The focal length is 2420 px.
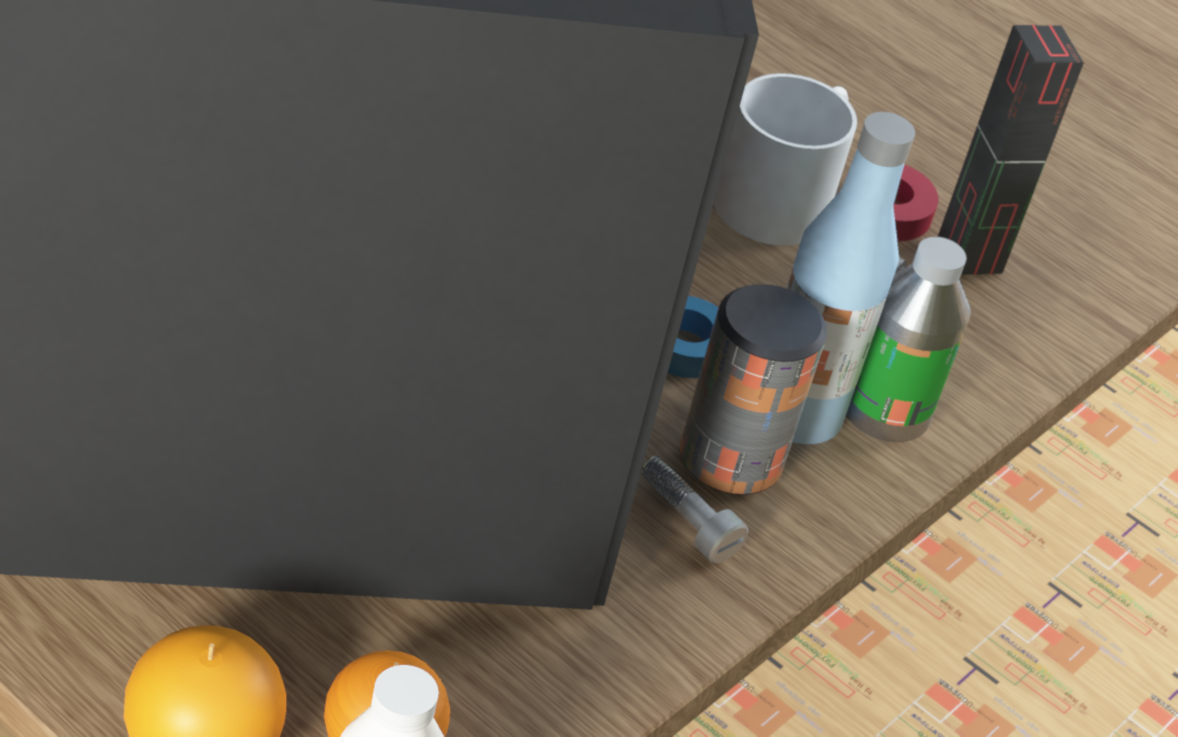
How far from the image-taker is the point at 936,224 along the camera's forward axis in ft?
5.659

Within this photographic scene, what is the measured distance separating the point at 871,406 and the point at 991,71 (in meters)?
0.444

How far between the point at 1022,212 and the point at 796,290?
0.259m

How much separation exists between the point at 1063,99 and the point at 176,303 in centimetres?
65.5

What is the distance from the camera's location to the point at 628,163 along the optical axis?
117.6cm

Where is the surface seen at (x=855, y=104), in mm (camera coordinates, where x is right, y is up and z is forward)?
(199, 197, 1814)

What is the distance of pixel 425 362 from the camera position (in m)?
1.258

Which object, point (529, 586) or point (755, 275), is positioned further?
point (755, 275)

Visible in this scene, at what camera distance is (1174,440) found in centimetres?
265.8

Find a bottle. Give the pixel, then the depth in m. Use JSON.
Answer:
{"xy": [913, 345], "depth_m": 1.496}

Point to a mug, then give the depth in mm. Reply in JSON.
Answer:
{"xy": [779, 171], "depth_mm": 1633}

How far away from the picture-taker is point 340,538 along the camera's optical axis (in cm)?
134.6

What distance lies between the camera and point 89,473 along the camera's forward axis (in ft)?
4.253

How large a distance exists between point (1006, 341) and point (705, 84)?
1.839 ft

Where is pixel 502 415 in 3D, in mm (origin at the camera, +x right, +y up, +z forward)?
(-46, -25, 1288)

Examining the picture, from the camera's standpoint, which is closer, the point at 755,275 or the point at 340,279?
the point at 340,279

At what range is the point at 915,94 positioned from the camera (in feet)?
6.027

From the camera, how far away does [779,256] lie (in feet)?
5.472

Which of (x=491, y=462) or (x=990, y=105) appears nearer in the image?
(x=491, y=462)
